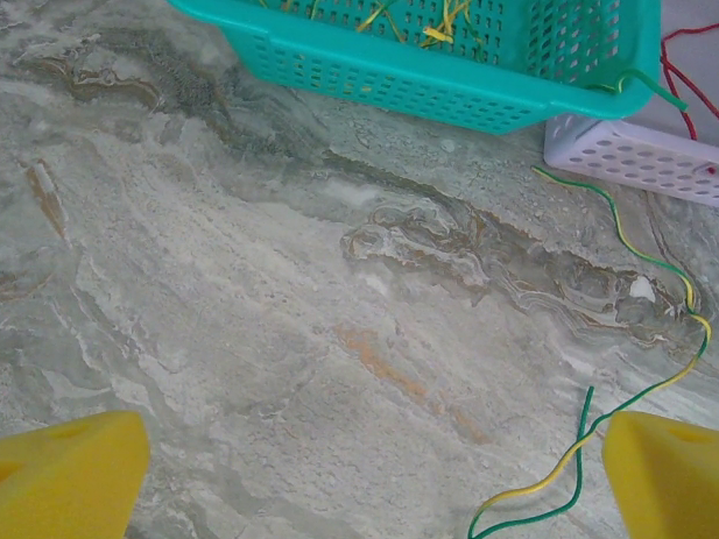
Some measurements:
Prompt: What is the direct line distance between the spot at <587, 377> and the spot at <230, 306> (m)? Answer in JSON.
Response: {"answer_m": 0.246}

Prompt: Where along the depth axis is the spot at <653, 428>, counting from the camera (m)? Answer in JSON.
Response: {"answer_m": 0.079}

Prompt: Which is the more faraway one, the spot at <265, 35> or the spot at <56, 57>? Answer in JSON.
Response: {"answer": "spot at <56, 57>"}

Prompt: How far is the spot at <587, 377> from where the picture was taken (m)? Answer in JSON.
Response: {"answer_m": 0.313}

